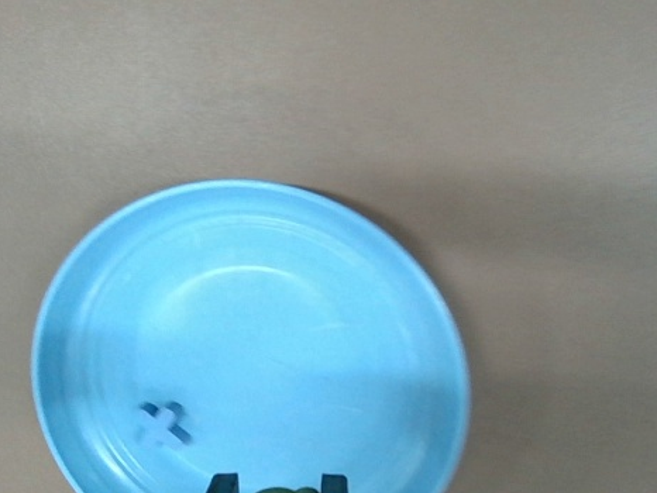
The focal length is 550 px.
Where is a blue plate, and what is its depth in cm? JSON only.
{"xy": [240, 327], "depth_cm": 26.0}
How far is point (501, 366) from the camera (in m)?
0.26
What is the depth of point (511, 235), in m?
0.24
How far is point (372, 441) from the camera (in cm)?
26.9
